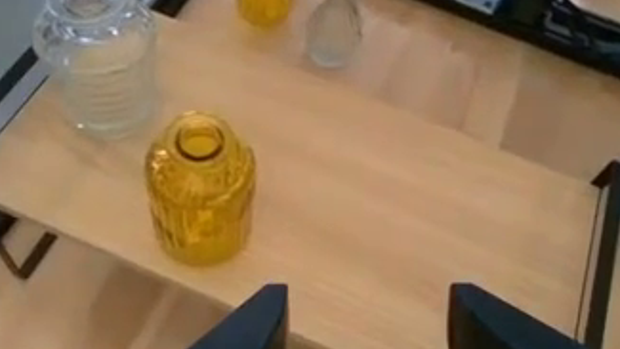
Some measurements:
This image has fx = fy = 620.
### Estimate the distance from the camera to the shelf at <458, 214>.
around 43.0 cm

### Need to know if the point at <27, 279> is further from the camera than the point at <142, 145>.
yes

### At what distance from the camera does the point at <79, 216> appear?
around 39.5 cm

